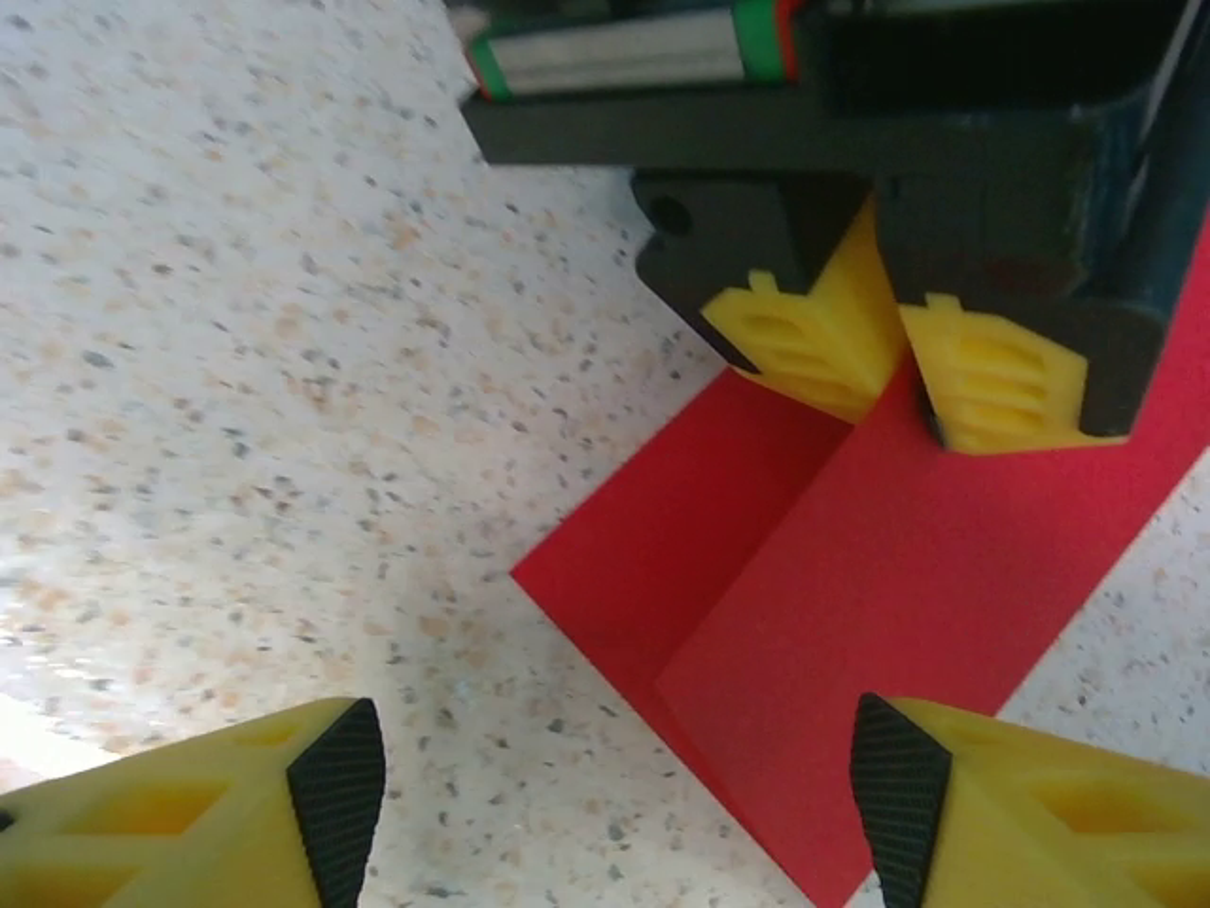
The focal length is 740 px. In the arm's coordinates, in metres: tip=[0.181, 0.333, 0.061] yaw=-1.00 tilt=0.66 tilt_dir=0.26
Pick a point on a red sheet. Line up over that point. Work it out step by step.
Red sheet: at (921, 572)
Where the gripper would land: (556, 686)
Offset right in the image ≈ 0.069 m
Offset up in the image ≈ 0.021 m
Image right, in the arm's axes = (cos(yaw), sin(yaw)) = (cos(-1.00), sin(-1.00)) = (0.540, -0.841)
Image up, in the arm's axes = (-sin(yaw), cos(yaw)) = (0.841, 0.540)
Move = offset right × image right + offset up × image up = 0.069 × (0.540, -0.841) + 0.021 × (0.841, 0.540) = (0.055, -0.047) m
Target = tip + move = (0.181, 0.333) + (0.055, -0.047) = (0.236, 0.286) m
Length of the move = √(0.055² + (-0.047)²) = 0.072 m
Already lined up (within 0.02 m)? 0.072 ≥ 0.02, so no
